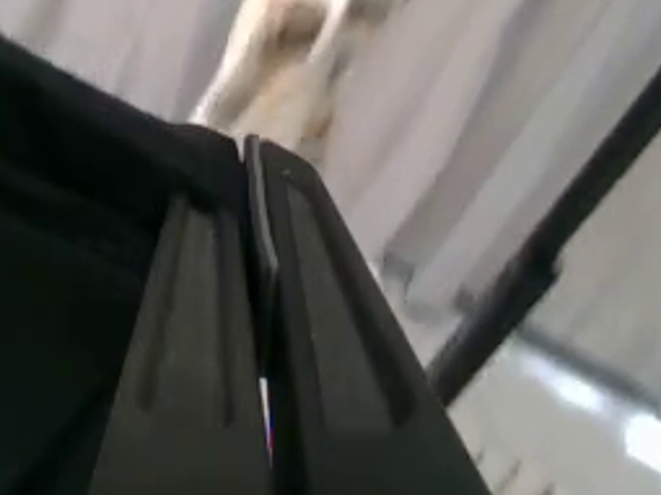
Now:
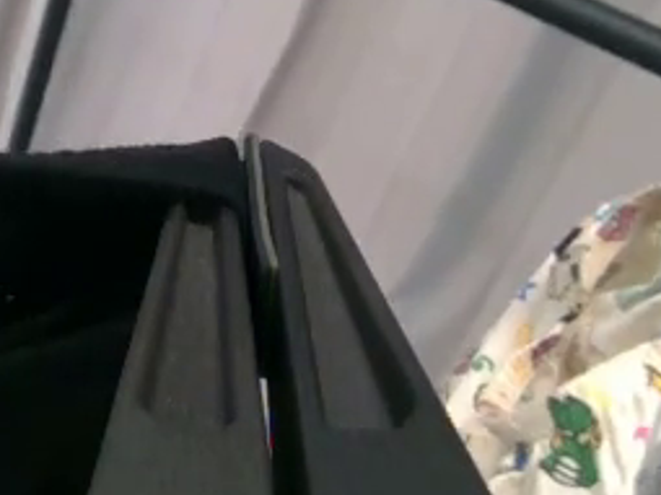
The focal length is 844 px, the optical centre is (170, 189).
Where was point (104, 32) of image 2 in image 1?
out of view
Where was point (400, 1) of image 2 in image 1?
out of view
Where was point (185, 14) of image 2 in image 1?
out of view
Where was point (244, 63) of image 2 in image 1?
out of view
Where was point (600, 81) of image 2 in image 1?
out of view
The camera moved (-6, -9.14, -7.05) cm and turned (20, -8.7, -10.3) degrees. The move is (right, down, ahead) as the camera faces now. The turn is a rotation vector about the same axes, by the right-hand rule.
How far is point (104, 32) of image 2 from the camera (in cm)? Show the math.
Match in image 1: out of view, so can't triangulate
Estimated depth ≈ 177.5 cm
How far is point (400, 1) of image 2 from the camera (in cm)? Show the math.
Match in image 1: out of view, so can't triangulate
Estimated depth ≈ 140.1 cm
